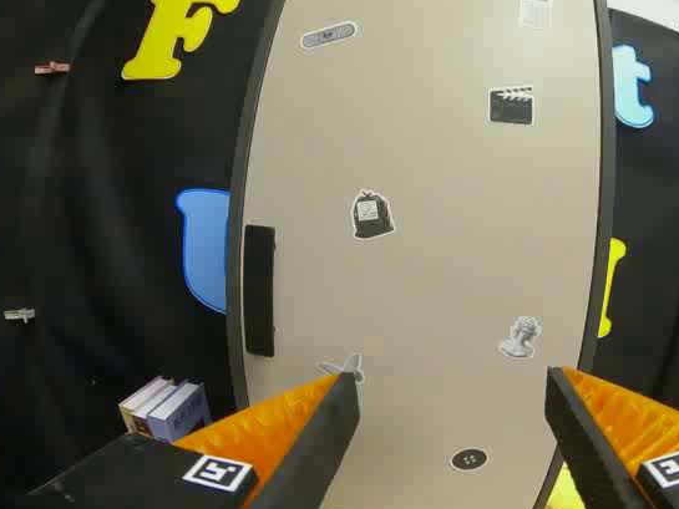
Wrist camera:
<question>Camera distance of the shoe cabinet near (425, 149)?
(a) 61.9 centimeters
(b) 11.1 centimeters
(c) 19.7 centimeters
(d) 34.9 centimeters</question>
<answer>d</answer>
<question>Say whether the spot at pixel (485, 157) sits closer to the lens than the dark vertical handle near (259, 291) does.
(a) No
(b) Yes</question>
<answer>b</answer>
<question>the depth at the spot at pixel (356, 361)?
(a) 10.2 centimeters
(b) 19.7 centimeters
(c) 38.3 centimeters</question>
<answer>c</answer>
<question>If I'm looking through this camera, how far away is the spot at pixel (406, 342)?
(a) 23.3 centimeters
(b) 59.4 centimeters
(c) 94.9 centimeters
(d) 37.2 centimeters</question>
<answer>d</answer>
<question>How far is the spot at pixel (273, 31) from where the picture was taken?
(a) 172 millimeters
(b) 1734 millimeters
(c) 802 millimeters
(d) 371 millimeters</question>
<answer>d</answer>
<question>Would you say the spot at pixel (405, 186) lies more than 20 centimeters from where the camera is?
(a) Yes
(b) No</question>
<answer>a</answer>
